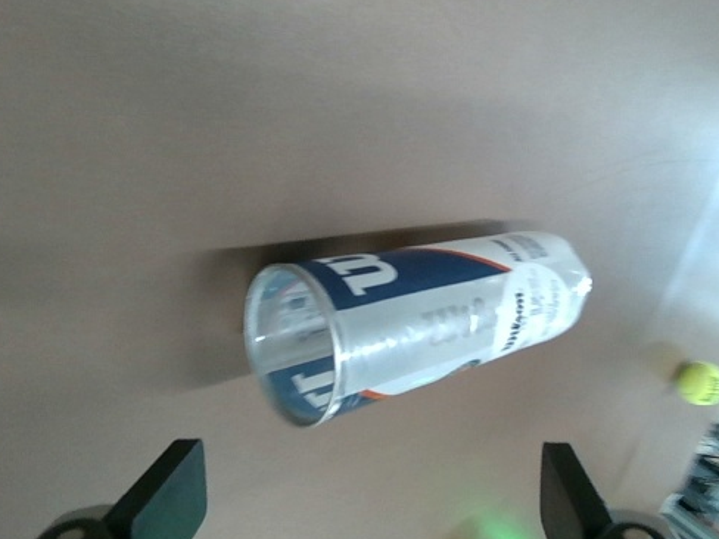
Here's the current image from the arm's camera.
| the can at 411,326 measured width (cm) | 6.8 |
